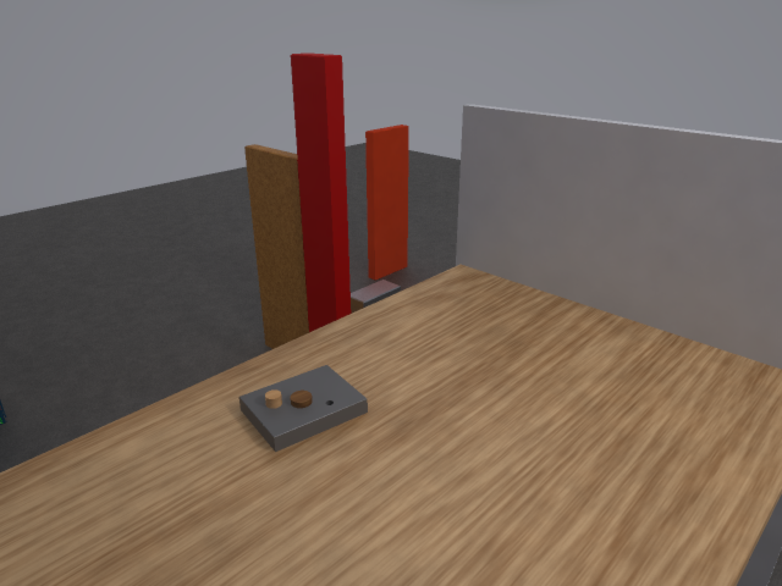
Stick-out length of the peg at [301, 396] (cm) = 0.8 cm
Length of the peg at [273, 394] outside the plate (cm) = 1.4 cm
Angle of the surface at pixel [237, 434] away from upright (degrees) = 90 degrees
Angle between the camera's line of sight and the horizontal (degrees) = 25 degrees
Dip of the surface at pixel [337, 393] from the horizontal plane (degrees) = 0 degrees
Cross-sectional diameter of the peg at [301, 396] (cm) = 2.6 cm
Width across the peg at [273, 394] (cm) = 1.9 cm
